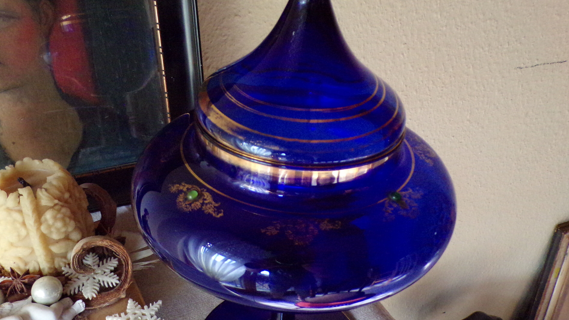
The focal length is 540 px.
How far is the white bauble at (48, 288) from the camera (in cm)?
37.2
